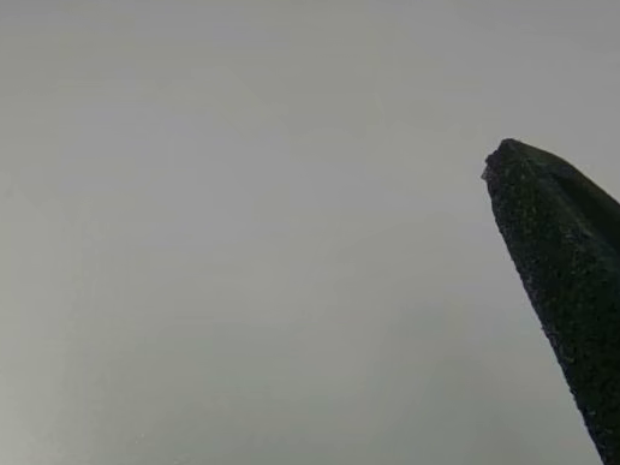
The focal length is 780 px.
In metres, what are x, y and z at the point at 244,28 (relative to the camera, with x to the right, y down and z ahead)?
(-0.034, -0.105, 0.398)

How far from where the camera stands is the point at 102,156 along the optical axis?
1.050ft

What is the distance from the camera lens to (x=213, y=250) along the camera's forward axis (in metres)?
0.286

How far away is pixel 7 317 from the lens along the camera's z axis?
258 mm

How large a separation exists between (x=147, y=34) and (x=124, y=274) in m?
0.167

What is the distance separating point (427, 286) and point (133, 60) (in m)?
0.187

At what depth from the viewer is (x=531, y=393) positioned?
252 mm

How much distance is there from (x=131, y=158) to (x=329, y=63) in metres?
0.111

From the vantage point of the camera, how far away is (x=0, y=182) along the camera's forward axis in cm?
30.7

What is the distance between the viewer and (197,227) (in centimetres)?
29.4

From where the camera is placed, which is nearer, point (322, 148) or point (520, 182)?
point (520, 182)

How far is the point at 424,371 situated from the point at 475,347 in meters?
0.019

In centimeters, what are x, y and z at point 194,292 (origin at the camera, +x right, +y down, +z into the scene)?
(-4.1, 2.1, 27.2)

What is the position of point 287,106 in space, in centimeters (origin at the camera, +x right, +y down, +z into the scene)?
(-1.1, -5.7, 35.1)

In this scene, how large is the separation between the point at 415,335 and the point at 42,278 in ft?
0.425

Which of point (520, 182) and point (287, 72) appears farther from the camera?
point (287, 72)

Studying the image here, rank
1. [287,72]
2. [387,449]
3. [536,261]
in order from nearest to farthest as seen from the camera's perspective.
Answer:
[536,261] < [387,449] < [287,72]

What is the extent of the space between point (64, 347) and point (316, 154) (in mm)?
133

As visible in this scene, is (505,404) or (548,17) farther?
(548,17)

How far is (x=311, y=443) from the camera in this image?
9.24 inches

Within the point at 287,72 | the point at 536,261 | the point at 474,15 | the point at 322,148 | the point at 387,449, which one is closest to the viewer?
the point at 536,261

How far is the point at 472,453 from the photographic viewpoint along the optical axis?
0.237 meters

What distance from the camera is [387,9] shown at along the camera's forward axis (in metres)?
0.414
